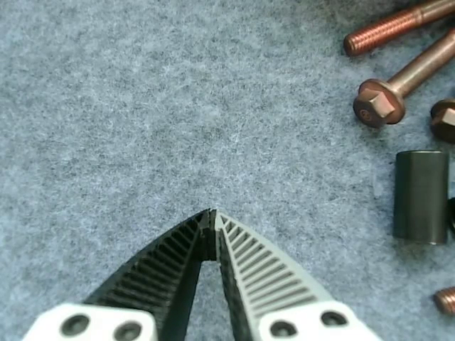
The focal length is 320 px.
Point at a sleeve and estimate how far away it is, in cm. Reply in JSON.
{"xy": [420, 195], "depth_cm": 11.7}
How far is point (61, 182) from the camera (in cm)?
13.5
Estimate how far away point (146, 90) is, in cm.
13.7
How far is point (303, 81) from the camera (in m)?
0.135
